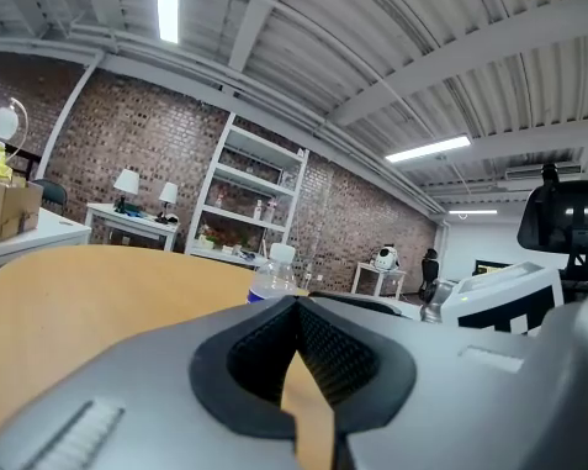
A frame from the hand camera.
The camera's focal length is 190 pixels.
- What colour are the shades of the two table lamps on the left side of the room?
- White
- Please estimate how far point column 356, row 189 lies from the bottle located at column 270, row 275. Answer in m. Answer in a sentence.
- I get 3.42 m.
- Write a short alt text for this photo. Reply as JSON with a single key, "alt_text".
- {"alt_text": "Wide-angle view from a gripper over a round-edged wooden table, in a room with a brick wall, white furniture and bright ceiling lights."}
- So how far away from us is the bottle located at column 270, row 275 in this picture? Answer in m. Tell me briefly.
- Somewhere near 0.24 m.
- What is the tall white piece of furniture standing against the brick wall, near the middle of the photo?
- It is a shelving unit with several open shelves.
